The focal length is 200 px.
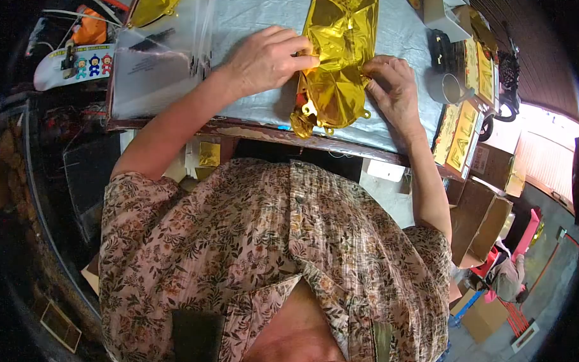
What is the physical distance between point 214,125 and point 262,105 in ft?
0.28

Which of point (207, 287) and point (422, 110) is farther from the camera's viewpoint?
point (422, 110)

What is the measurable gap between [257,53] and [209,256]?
0.25 m

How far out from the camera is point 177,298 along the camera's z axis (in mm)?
135

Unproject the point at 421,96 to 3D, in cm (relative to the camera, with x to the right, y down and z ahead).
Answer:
(27.1, -17.3, 30.8)

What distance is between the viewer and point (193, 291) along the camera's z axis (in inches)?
5.80

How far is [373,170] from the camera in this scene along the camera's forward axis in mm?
952

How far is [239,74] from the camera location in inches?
9.21

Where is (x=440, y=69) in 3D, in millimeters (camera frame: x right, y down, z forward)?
(332, -246, 280)

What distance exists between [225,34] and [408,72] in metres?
0.32

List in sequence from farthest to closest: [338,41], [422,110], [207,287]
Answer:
[422,110] > [338,41] > [207,287]

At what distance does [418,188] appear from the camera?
1.000 feet

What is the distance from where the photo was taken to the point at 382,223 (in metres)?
0.30

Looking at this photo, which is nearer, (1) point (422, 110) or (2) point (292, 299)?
(2) point (292, 299)

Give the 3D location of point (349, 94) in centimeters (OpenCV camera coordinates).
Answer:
(9.6, -13.9, 28.3)

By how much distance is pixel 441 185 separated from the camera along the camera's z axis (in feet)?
0.92

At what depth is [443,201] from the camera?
27.6 cm

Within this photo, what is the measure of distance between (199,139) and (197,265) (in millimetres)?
853

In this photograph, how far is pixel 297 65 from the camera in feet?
0.76

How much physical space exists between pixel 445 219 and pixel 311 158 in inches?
14.48

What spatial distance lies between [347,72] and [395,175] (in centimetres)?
86.3

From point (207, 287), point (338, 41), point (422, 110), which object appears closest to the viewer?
point (207, 287)
